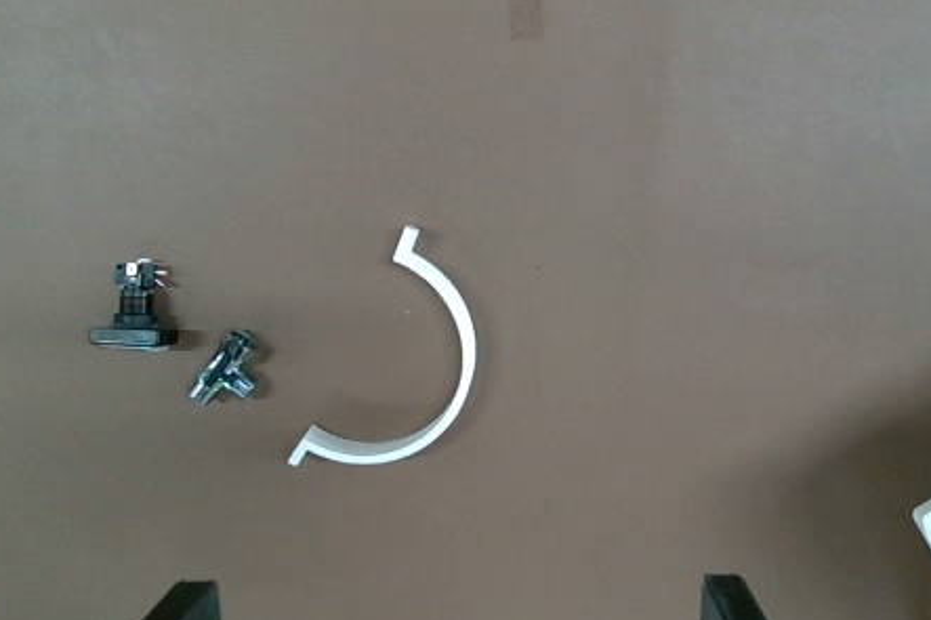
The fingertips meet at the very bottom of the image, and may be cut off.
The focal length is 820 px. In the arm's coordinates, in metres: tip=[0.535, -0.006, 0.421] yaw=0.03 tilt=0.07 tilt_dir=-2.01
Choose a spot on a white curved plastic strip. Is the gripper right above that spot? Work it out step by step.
White curved plastic strip: pixel (467, 347)
Going straight down, the gripper lands at: (521, 286)
Offset right in the picture ~ -0.039 m
Offset up in the picture ~ -0.044 m
Picture right, in the arm's axes = (cos(yaw), sin(yaw)) = (cos(0.03), sin(0.03)) = (1.000, 0.030)
Picture up, in the arm's axes = (-sin(yaw), cos(yaw)) = (-0.030, 1.000)
Move = offset right * picture right + offset up * picture up = -0.039 * (1.000, 0.030) + (-0.044) * (-0.030, 1.000) = (-0.038, -0.045) m
New position = tip + move = (0.535, -0.006) + (-0.038, -0.045) = (0.497, -0.051) m
Distance to move = sqrt((-0.038)**2 + (-0.045)**2) = 0.059 m
Lined up (within 0.02 m)? 0.059 >= 0.02, so no
